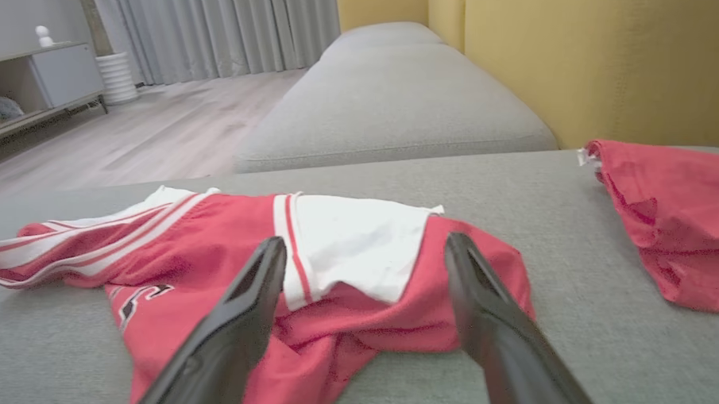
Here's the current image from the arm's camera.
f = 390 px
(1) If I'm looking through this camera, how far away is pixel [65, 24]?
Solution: 2.915 meters
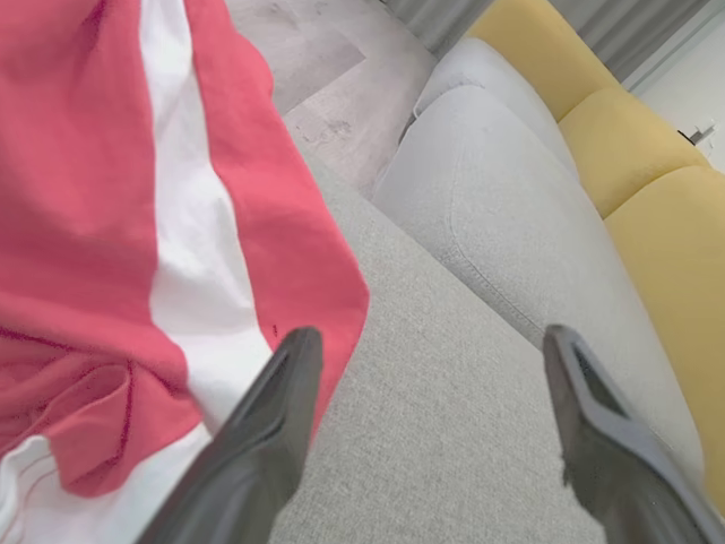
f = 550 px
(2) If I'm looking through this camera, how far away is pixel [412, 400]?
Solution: 0.282 meters
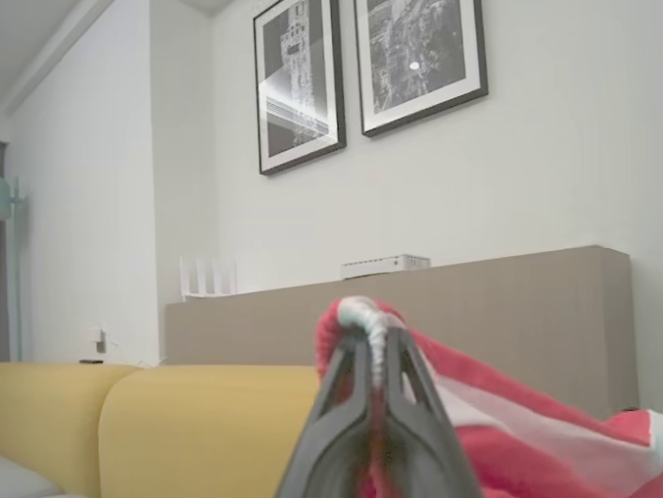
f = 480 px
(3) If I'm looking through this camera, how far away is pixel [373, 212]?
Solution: 1.508 meters
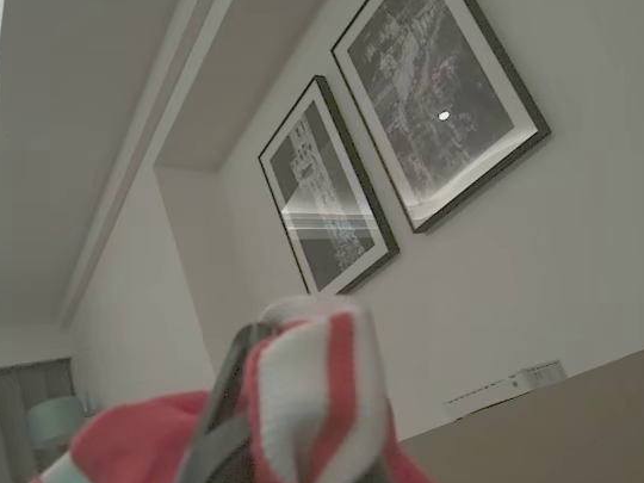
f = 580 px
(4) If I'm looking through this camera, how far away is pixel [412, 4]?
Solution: 1.510 meters
